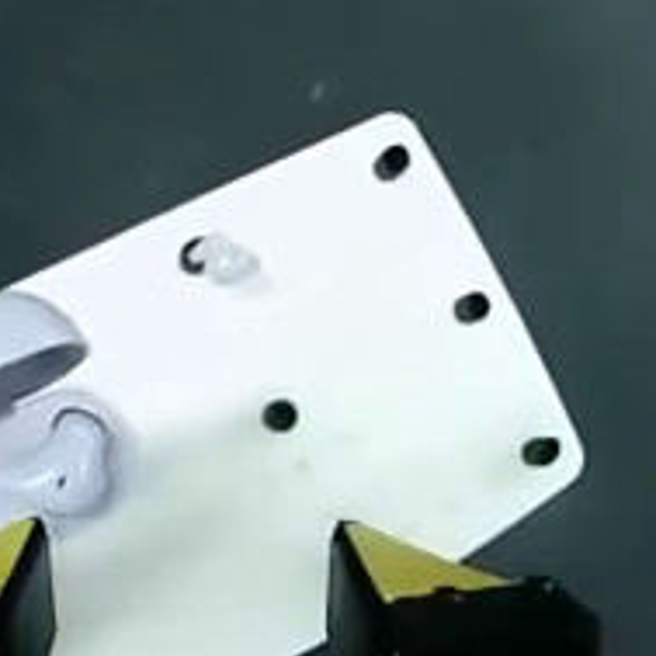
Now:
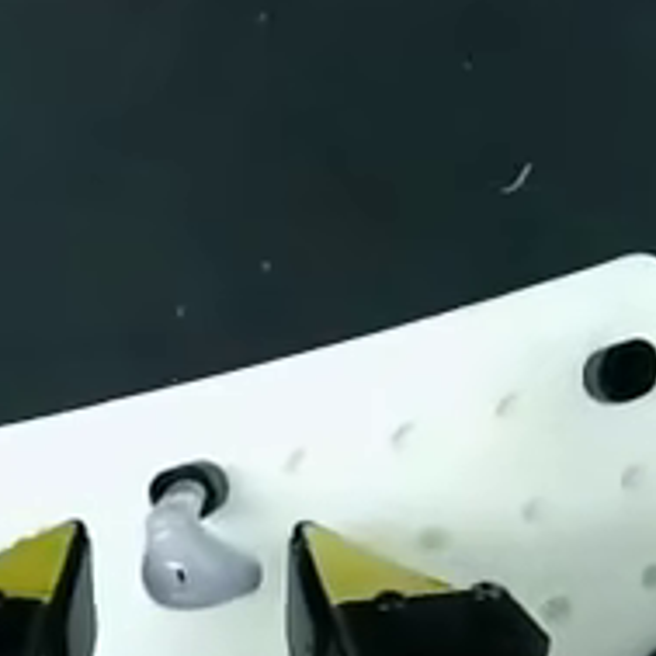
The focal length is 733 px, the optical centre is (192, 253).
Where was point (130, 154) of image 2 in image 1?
[101, 104]
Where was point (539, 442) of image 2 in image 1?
[356, 208]
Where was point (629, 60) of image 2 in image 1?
[362, 27]
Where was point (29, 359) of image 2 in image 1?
[64, 226]
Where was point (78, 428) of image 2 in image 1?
[114, 249]
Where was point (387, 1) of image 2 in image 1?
[229, 10]
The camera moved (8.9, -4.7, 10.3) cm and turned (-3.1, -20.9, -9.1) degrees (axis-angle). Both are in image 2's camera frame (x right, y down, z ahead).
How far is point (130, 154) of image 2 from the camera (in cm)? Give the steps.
Match in image 1: (101, 104)
Lens distortion: small
With the camera's turn undone = (101, 104) rotated by (3.1, 20.9, 9.1) degrees = (401, 66)
Shift in x = 401 - 130 = 271 px
Pixels from centre = 401 - 192 = 209 px
Depth = (focal length × move right - pixels from centre × move ahead) / shift = (733 × 8.9 - 209 × 10.3) / 271 = (6523.7 - 2152.7) / 271 = 4371 / 271 = 16.1 cm
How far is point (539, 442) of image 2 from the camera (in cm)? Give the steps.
Match in image 1: (356, 208)
Lens distortion: too large to triangulate
Depth ≈ 11.8 cm
